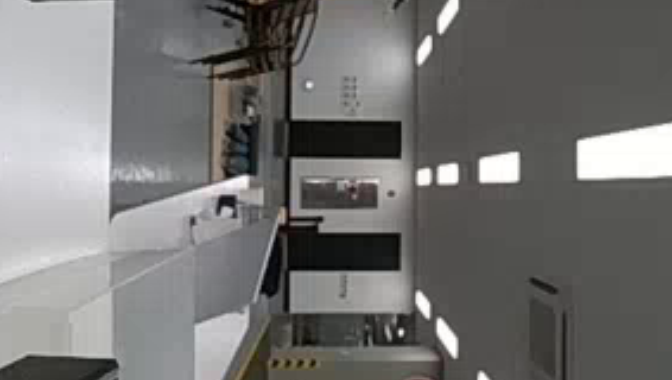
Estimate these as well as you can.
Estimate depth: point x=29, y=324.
1.2 feet

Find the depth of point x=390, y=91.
28.1 feet

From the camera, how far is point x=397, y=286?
28.4 feet

